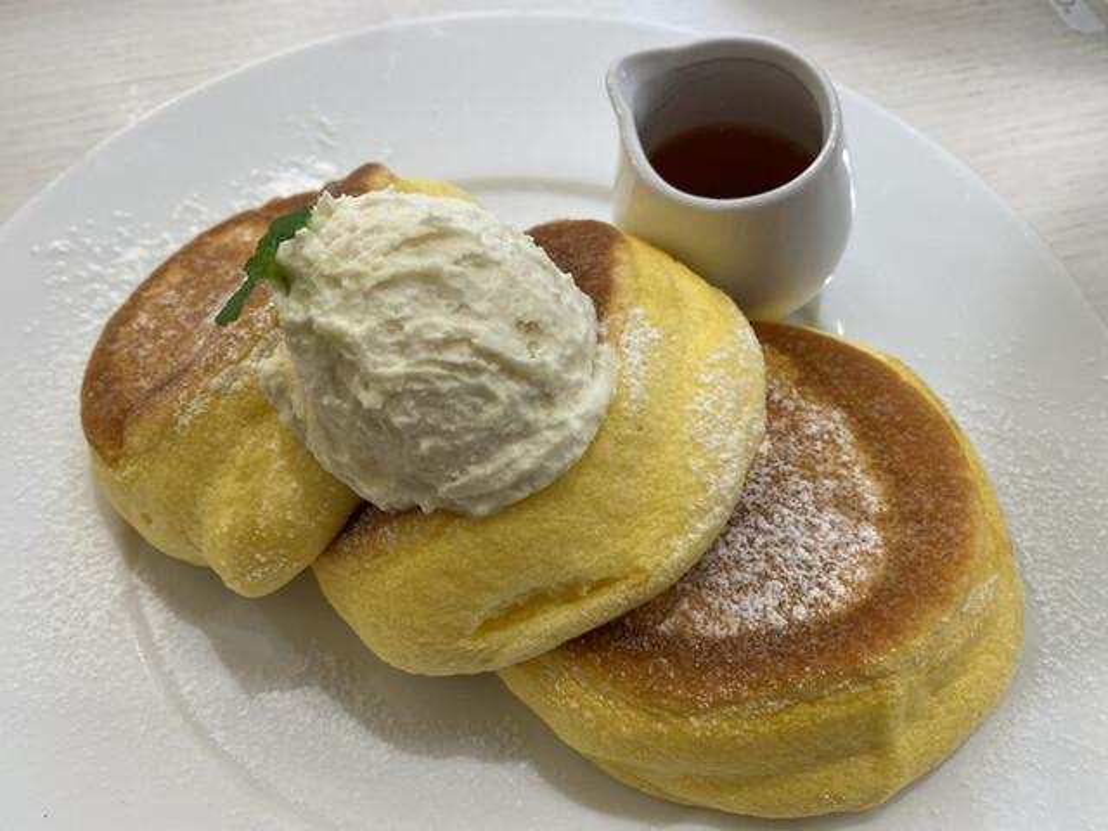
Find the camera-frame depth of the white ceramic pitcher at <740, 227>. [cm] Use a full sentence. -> The range from the camera to the white ceramic pitcher at <740, 227> is 31.3 centimetres.
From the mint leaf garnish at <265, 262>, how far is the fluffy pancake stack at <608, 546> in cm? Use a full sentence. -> Measured in 3D, the distance from the mint leaf garnish at <265, 262> to the fluffy pancake stack at <608, 546> is 8.4 centimetres.
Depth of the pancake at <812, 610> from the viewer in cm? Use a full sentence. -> As far as I can tell, the pancake at <812, 610> is 28.9 centimetres from the camera.
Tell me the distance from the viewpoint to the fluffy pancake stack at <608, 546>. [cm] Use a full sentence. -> Along the camera's viewing axis, the fluffy pancake stack at <608, 546> is 28.5 centimetres out.
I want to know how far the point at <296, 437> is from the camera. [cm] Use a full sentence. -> The camera sees the point at <296, 437> at a depth of 29.7 centimetres.
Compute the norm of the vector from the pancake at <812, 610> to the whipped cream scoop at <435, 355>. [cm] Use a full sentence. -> The whipped cream scoop at <435, 355> lies at a distance from the pancake at <812, 610> of about 9.0 centimetres.
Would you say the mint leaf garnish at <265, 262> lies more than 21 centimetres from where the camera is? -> yep
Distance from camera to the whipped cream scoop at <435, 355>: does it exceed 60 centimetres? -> nope
